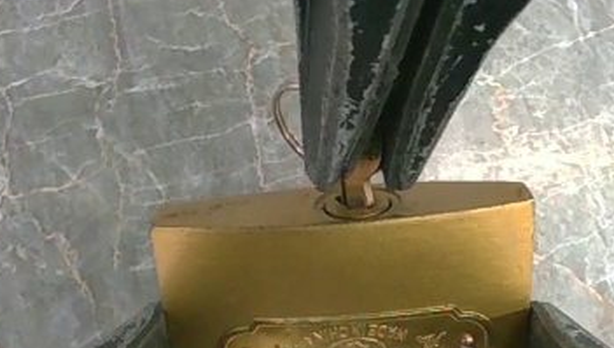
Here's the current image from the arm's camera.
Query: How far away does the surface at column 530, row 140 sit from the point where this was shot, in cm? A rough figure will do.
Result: 20 cm
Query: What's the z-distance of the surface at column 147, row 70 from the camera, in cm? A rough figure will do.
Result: 21 cm
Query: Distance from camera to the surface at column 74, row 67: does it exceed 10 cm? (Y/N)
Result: Y
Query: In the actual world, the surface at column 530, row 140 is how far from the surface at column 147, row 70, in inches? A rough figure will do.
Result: 4 in
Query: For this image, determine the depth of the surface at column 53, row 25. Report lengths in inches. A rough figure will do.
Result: 8 in
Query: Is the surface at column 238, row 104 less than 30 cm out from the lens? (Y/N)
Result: Y
